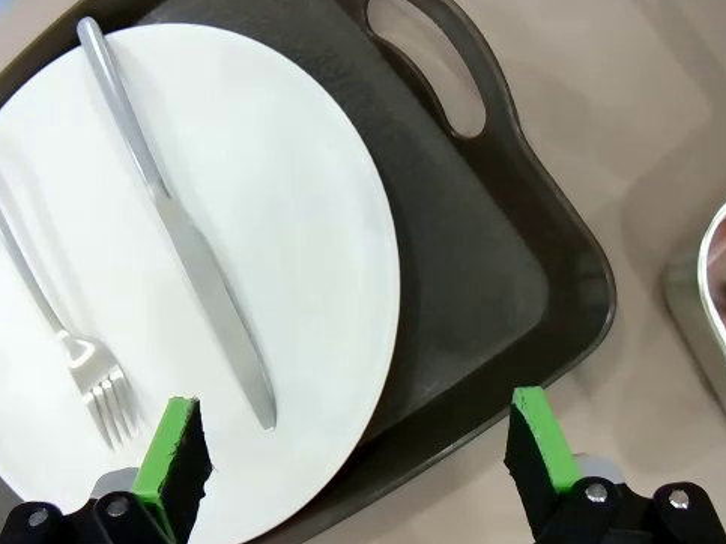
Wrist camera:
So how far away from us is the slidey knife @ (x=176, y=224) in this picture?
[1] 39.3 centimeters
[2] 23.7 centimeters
[2]
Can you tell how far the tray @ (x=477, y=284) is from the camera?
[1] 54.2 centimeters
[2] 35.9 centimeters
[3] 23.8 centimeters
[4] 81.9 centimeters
[3]
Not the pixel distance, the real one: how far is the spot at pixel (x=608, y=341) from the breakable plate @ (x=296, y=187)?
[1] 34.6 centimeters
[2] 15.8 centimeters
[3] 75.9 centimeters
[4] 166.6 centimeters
[2]
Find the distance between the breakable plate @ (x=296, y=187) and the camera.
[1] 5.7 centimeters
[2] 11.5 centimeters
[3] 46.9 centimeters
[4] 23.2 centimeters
[4]
